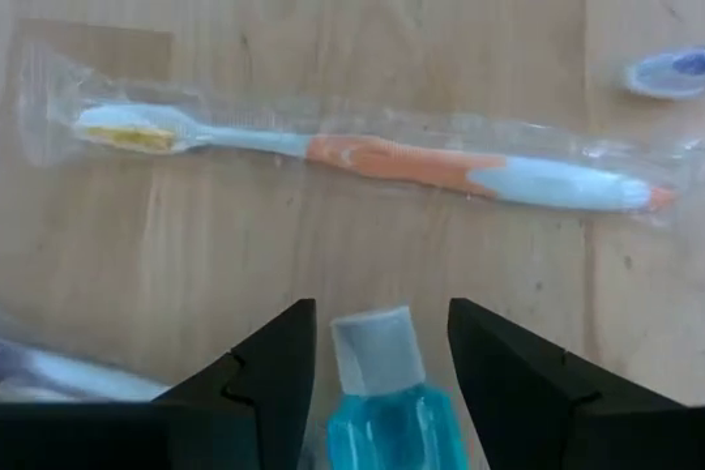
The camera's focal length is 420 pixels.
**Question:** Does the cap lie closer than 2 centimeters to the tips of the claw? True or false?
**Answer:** True

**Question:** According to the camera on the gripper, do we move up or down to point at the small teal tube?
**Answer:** Down

